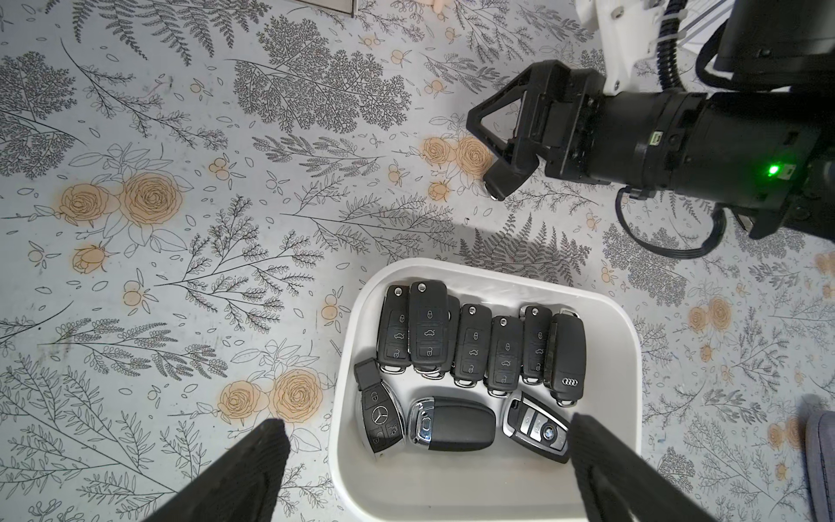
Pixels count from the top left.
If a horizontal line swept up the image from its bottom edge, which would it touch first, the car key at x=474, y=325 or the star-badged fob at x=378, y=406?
the star-badged fob

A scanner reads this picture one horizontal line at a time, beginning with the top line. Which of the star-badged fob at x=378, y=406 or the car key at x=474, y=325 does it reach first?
the car key

